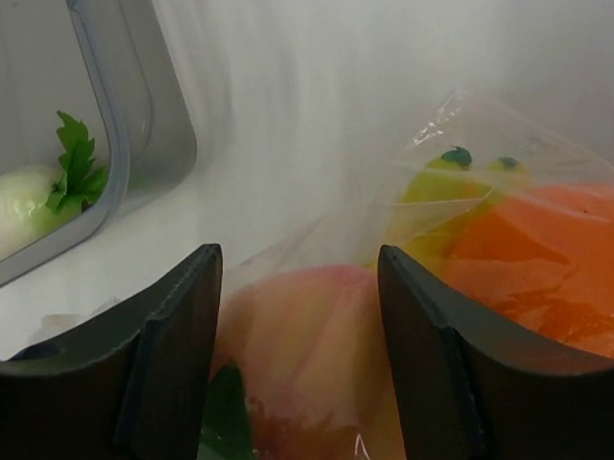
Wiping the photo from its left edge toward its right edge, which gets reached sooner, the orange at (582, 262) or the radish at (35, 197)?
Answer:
the radish
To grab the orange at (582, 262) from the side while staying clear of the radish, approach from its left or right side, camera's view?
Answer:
right
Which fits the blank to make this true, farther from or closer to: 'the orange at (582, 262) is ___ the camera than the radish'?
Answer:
closer to
